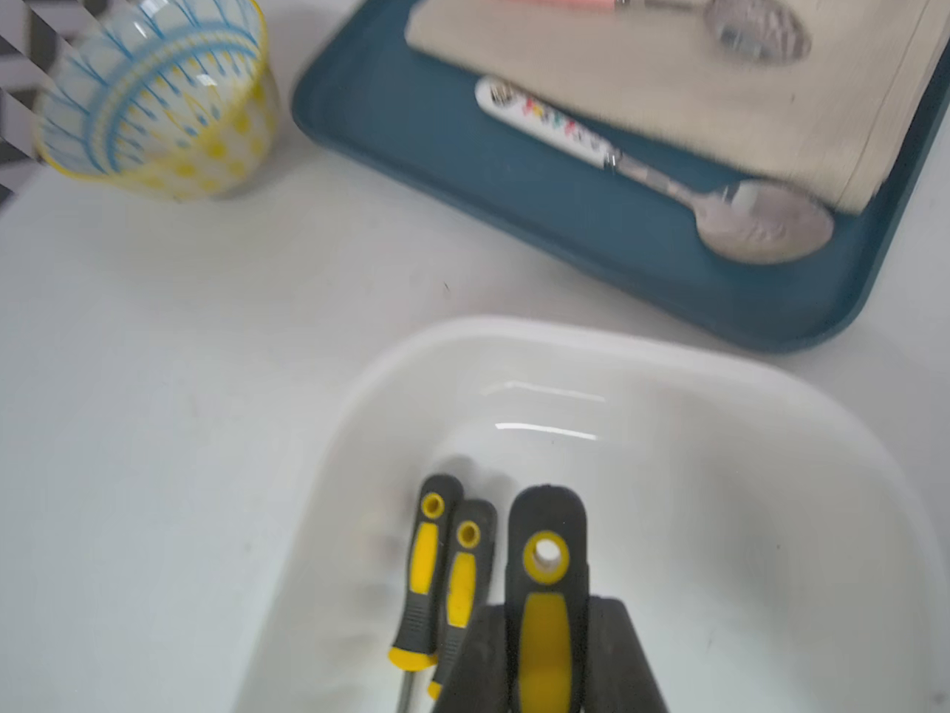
The real width of the patterned bowl is roughly 12.0 cm.
